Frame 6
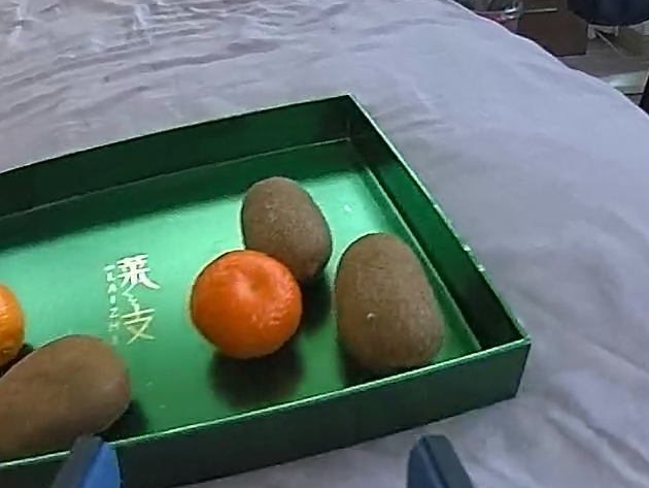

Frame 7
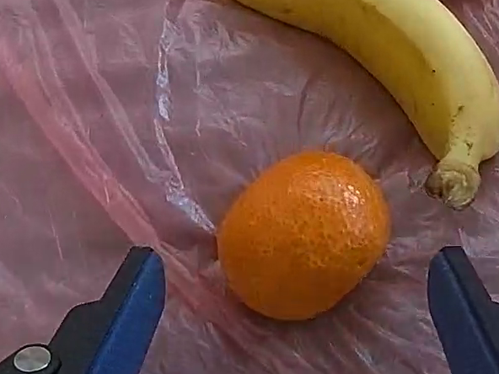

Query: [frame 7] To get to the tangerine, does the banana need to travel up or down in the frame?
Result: down
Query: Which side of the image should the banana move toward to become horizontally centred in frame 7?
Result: left
